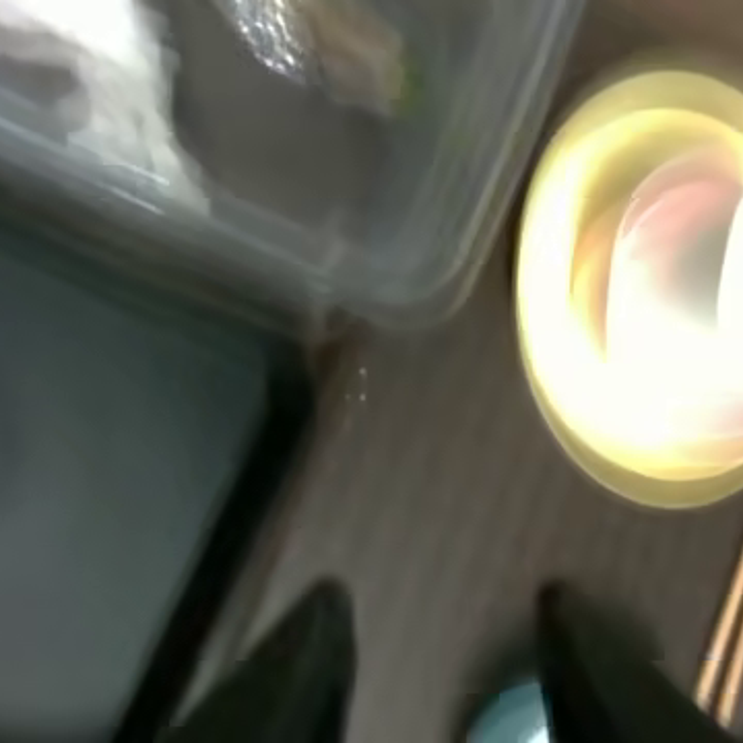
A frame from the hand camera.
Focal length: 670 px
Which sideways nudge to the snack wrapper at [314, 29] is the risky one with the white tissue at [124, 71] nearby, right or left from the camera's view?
Left.

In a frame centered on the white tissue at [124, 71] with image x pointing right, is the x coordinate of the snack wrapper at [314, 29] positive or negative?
Positive.

